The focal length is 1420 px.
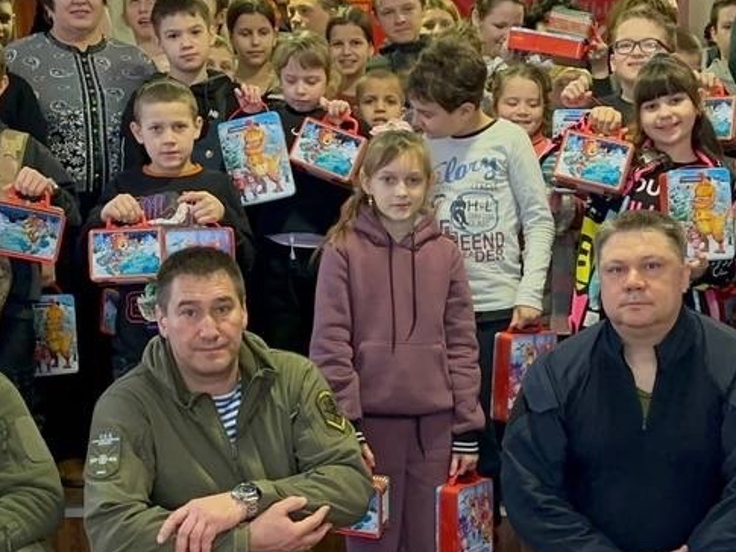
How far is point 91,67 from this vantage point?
4247 millimetres

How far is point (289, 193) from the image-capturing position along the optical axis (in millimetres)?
3829

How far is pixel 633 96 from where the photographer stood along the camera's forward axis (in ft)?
12.5

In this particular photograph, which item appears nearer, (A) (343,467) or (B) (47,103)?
(A) (343,467)

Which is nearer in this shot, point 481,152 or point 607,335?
point 607,335

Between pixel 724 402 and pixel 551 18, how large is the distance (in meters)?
1.82

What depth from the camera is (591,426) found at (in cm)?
302

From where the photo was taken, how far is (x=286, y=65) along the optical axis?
403cm

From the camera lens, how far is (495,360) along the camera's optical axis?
11.8 ft

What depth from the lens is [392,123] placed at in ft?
12.5

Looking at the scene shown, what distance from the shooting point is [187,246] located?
3.43 meters

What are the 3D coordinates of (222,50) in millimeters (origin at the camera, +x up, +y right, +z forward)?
(734, -474, 4691)

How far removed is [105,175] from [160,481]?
4.71 feet

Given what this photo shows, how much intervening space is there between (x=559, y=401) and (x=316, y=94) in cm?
137

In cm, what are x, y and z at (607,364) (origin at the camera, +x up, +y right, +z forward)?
(-19, 51, 302)

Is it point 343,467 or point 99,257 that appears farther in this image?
point 99,257

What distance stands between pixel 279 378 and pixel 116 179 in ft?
3.30

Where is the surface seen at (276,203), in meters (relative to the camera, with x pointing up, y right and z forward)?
(0.20, -0.26, 4.04)

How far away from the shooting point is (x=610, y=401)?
3.01 metres

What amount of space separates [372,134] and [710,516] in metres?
1.41

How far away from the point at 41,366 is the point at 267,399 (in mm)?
1101
